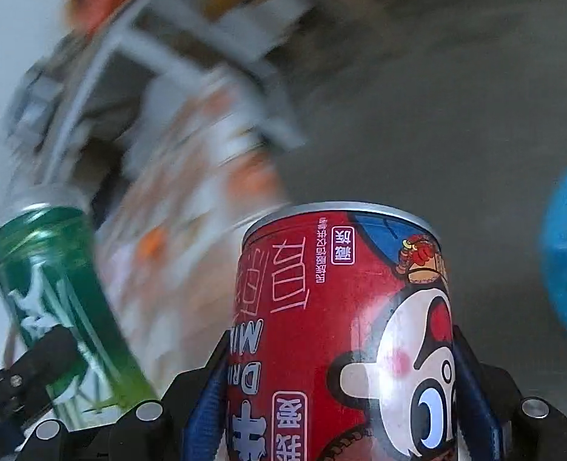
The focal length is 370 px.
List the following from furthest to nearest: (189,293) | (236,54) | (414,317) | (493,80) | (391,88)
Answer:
(236,54), (391,88), (493,80), (189,293), (414,317)

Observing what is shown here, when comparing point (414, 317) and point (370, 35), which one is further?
point (370, 35)

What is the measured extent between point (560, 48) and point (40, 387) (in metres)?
0.92

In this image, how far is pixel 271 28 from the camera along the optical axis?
61.82 inches

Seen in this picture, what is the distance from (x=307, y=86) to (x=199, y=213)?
3.578ft

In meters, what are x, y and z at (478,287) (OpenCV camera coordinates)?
(0.329, 0.096, 0.573)

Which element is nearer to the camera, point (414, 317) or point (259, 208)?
point (414, 317)

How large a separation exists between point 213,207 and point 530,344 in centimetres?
49.8

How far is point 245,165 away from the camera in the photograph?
1.139 feet

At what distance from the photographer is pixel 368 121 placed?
962 millimetres

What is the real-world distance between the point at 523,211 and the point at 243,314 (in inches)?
24.37

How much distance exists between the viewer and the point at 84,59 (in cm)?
82.7

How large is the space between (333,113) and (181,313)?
0.93 m

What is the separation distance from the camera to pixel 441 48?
0.84 m

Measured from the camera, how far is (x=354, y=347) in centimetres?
7.9

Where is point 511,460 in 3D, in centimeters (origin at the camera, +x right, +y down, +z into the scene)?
(4.4, 4.7, 5.4)

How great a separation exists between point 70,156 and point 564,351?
2.23 meters

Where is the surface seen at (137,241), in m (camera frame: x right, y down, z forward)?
(-0.201, 0.013, 0.490)

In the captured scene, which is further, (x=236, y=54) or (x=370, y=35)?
(x=236, y=54)

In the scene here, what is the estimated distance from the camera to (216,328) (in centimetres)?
25.0

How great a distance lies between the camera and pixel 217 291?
10.50 inches

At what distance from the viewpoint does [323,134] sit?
43.30 inches

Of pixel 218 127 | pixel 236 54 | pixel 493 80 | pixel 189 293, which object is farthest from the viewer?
pixel 236 54
